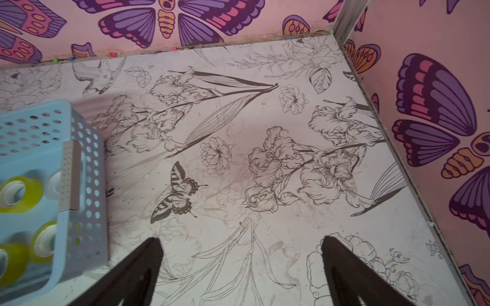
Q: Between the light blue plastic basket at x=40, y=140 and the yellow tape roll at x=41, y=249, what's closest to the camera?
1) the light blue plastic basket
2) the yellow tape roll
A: 2
